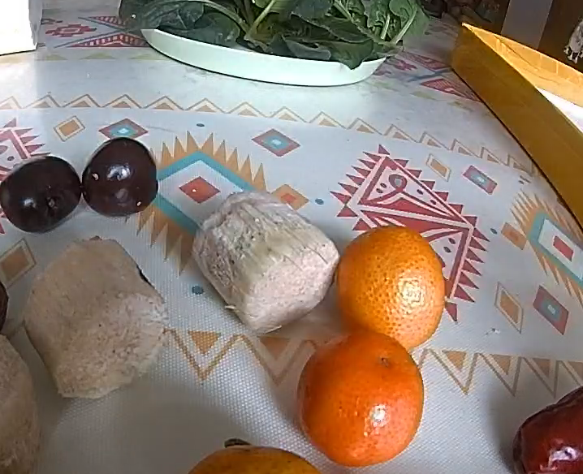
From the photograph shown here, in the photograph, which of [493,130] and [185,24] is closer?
[185,24]

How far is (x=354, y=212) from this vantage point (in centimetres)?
20.8

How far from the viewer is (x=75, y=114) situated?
230 millimetres

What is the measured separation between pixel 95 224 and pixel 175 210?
0.100 ft

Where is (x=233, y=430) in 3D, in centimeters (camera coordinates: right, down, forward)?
(-1.4, 5.0, 12.2)

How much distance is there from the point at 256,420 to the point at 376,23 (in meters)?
0.28

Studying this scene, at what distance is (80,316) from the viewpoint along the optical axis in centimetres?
10.4

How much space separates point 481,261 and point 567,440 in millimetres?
97

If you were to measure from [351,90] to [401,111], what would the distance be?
0.112ft

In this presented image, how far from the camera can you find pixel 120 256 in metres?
0.12

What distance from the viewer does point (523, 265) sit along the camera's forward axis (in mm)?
214

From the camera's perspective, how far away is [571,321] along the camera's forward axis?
195 millimetres

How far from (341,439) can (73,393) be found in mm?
66

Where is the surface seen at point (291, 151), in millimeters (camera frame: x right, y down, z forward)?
(1, -40, 234)

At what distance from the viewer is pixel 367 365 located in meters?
0.11

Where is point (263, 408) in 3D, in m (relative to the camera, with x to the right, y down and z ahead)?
(-0.007, 0.046, 0.129)

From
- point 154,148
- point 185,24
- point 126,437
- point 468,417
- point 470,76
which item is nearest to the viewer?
point 126,437

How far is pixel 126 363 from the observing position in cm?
11.8

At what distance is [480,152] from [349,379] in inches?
8.94

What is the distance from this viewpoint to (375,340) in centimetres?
12.0

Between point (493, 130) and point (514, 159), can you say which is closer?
point (514, 159)

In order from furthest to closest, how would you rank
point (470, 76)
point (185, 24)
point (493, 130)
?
point (470, 76) > point (493, 130) > point (185, 24)
